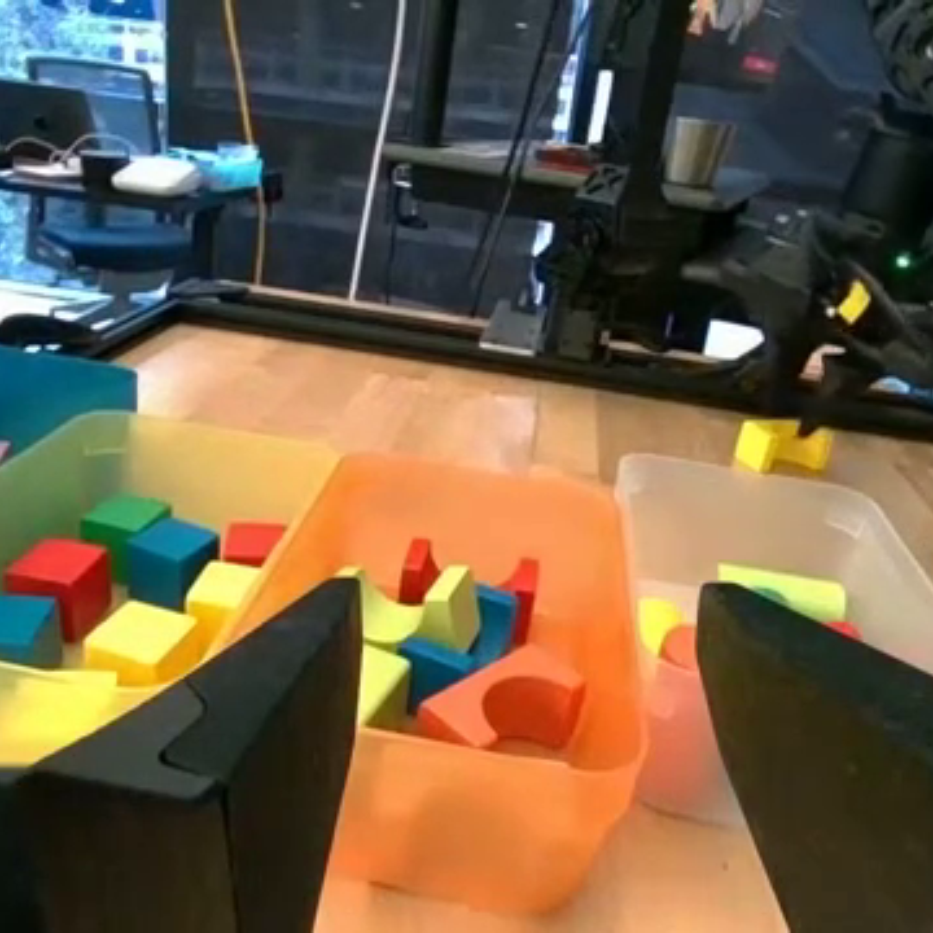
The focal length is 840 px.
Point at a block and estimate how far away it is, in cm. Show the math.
Pixel: (778, 449)
Endpoints: (735, 445), (831, 449)
Size in pixels = √((831 - 735)² + (449 - 445)²) = 96 px
Actual size ≈ 7.1 cm
Depth = focal length × actual size / size in pixels = 840 × 7.1 / 96 = 62.1 cm
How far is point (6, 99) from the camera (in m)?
2.283
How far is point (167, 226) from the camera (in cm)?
288.0
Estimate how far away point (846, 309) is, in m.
0.528
